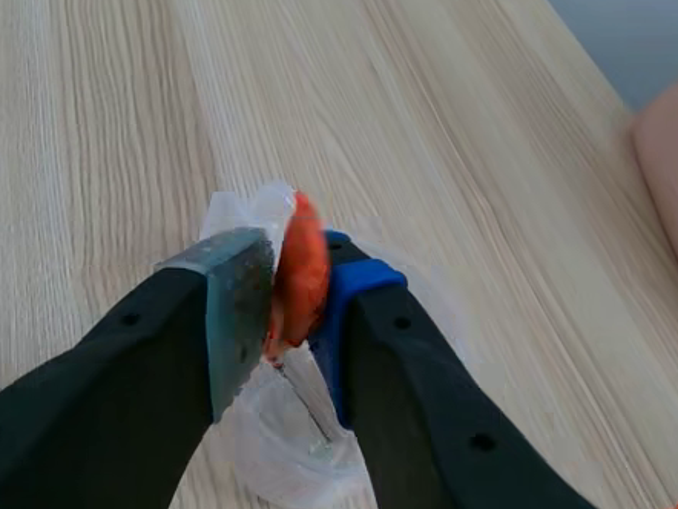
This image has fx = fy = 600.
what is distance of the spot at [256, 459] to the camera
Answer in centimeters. approx. 24.6 centimeters
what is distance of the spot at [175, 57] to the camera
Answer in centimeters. approx. 38.5 centimeters
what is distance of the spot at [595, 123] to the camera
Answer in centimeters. approx. 50.7 centimeters
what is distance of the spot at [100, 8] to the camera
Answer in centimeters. approx. 38.8 centimeters
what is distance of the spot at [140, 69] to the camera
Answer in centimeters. approx. 36.8 centimeters
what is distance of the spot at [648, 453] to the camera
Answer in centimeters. approx. 33.2 centimeters
